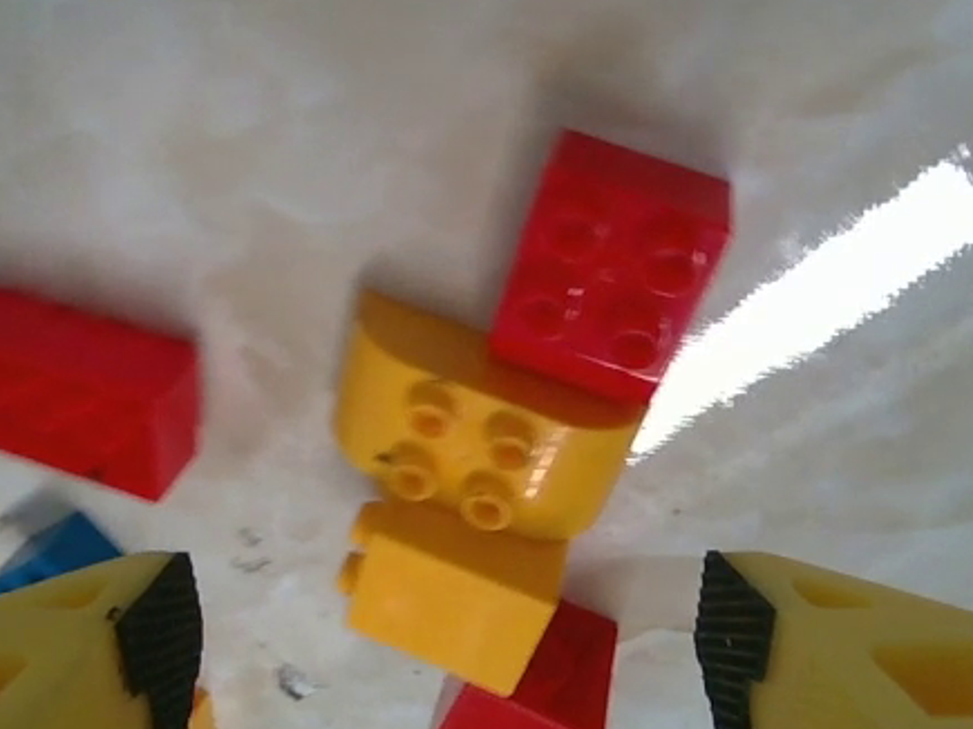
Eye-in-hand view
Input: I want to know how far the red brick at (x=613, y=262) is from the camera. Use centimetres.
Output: About 14.4 cm
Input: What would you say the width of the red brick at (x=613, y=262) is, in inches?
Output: About 1.2 in
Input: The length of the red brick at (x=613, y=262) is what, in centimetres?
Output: About 4.4 cm
